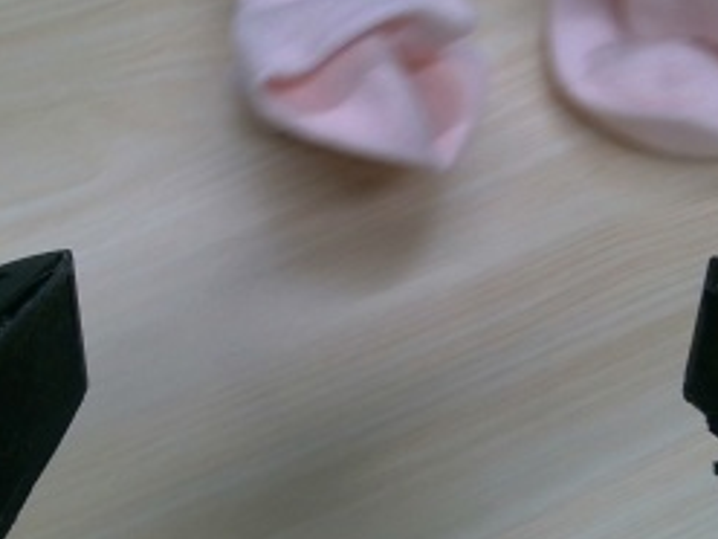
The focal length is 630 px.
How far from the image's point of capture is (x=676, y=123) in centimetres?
19.4

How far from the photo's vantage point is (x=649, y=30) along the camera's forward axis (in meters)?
0.204

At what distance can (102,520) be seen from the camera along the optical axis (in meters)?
0.144

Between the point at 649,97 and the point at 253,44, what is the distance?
129 millimetres

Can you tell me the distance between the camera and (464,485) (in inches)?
6.02

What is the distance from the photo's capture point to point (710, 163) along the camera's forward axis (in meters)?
0.190

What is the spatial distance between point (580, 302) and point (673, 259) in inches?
1.22

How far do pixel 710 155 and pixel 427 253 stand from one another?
0.094 m

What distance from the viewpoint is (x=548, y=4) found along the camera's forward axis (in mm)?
206

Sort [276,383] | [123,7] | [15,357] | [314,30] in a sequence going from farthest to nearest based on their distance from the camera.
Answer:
1. [123,7]
2. [276,383]
3. [314,30]
4. [15,357]

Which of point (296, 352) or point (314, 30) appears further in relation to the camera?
point (296, 352)

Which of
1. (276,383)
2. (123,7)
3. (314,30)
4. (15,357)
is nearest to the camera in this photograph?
(15,357)

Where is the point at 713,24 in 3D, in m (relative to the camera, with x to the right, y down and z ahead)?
(0.107, -0.074, 0.192)

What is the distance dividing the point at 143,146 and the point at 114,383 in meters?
0.067

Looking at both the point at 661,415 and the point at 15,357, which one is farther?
the point at 661,415

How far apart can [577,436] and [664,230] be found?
65 millimetres

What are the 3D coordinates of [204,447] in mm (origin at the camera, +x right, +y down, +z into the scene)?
(-37, 43, 151)

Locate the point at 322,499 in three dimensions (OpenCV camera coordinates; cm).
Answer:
(-0.9, 5.4, 14.9)

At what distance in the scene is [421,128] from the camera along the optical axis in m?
0.140

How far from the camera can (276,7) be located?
0.150 meters

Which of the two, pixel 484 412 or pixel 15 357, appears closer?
pixel 15 357

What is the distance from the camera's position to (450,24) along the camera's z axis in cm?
13.9

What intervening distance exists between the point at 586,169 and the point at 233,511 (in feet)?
0.439
